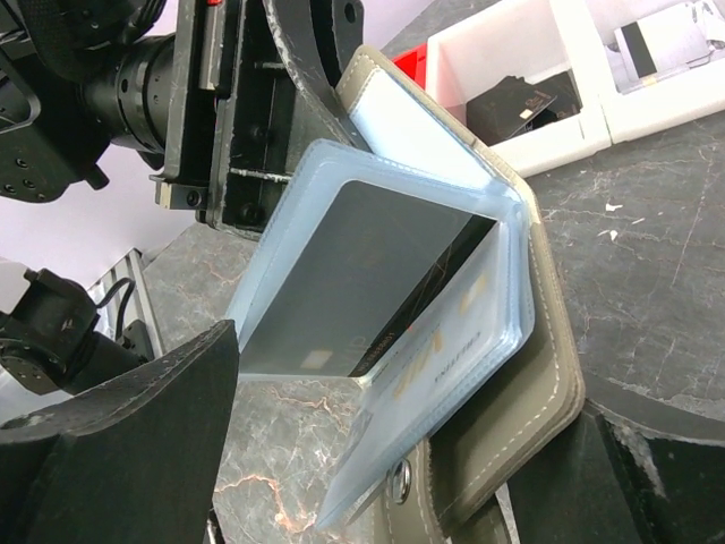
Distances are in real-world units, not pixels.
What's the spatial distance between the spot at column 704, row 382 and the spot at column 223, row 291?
around 17.4 inches
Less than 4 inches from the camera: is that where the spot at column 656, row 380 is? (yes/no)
no
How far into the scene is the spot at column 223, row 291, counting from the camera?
around 21.3 inches
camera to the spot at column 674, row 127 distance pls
around 13.7 inches
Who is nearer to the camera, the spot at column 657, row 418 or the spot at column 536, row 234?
the spot at column 657, row 418
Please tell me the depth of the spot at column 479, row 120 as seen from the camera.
around 18.3 inches
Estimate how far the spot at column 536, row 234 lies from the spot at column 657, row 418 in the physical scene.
around 2.1 inches
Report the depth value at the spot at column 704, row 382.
around 9.4 inches
